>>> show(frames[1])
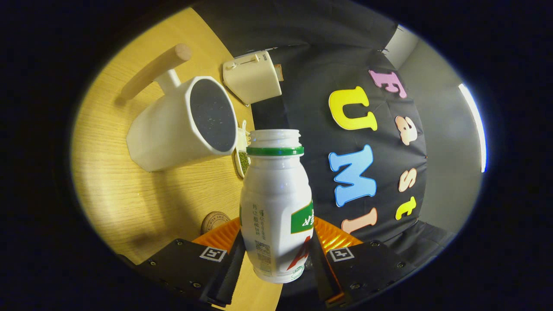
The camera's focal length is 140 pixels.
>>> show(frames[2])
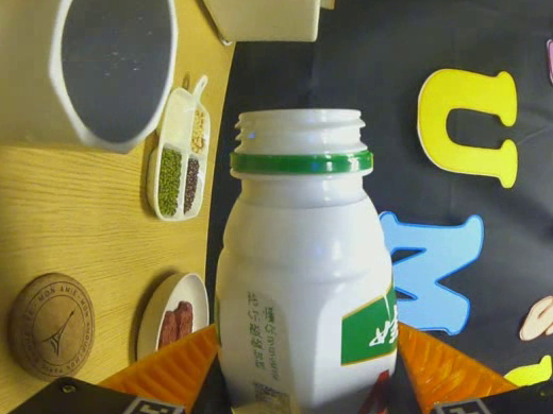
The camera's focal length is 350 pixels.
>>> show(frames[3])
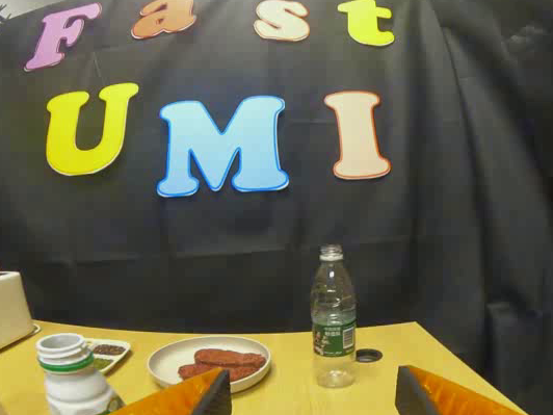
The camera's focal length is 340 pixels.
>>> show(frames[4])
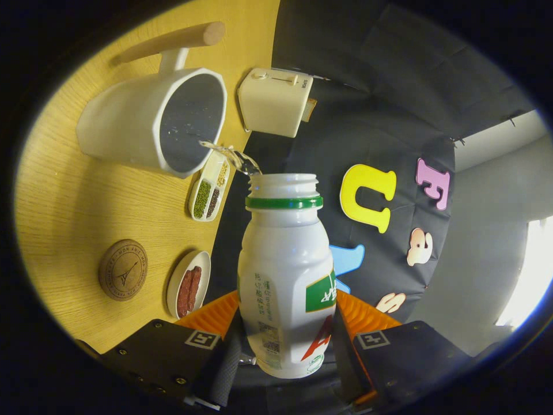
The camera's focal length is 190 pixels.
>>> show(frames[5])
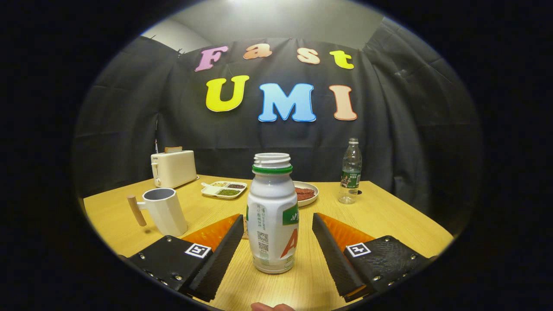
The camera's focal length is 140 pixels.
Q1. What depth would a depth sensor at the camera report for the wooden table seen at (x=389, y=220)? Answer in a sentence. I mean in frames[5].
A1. The wooden table seen at (x=389, y=220) has a depth from the camera of 0.247 m.

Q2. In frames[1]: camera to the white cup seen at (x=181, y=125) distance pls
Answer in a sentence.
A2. The photo places the white cup seen at (x=181, y=125) at a depth of 0.074 m.

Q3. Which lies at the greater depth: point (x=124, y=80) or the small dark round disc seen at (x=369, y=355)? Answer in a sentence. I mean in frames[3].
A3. Depth comparison of point (x=124, y=80) and the small dark round disc seen at (x=369, y=355): the farther is point (x=124, y=80).

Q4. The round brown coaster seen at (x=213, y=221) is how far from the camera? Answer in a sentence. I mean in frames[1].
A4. The round brown coaster seen at (x=213, y=221) has a depth from the camera of 0.202 m.

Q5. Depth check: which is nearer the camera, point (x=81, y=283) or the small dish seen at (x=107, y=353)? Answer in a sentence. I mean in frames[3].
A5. Point (x=81, y=283) and the small dish seen at (x=107, y=353) differ in depth, and the closer of them is the small dish seen at (x=107, y=353).

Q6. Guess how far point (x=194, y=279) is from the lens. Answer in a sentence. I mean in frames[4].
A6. Seen from the camera, point (x=194, y=279) lies at a depth of 0.405 m.

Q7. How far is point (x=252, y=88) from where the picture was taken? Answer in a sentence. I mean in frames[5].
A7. In camera coordinates, point (x=252, y=88) has a depth of 0.797 m.

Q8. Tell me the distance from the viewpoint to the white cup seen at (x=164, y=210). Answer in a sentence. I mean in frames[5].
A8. Along the camera's viewing axis, the white cup seen at (x=164, y=210) is 0.184 m out.

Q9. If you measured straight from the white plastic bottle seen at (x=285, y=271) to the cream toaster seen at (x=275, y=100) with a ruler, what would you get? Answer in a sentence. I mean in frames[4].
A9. Measured point to point, the white plastic bottle seen at (x=285, y=271) and the cream toaster seen at (x=275, y=100) are 0.444 m apart.

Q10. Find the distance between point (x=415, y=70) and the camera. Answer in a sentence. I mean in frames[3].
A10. Point (x=415, y=70) has a depth from the camera of 0.897 m.

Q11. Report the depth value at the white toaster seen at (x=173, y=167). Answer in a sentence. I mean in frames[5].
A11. The photo places the white toaster seen at (x=173, y=167) at a depth of 0.506 m.

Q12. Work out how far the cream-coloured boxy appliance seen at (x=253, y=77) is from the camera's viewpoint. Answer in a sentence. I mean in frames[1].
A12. The camera's distance to the cream-coloured boxy appliance seen at (x=253, y=77) comes out to 0.371 m.

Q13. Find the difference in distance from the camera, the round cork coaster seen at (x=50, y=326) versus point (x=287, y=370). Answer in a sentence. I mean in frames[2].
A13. The depth gap between point (x=287, y=370) and the farther round cork coaster seen at (x=50, y=326) is 0.117 m.

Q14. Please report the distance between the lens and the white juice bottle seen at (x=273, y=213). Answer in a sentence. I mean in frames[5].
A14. The white juice bottle seen at (x=273, y=213) appears at a camera distance of 0.112 m.

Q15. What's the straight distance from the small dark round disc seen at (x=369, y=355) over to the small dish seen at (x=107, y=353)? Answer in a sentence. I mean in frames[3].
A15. From the small dark round disc seen at (x=369, y=355) to the small dish seen at (x=107, y=353) it is 0.466 m.

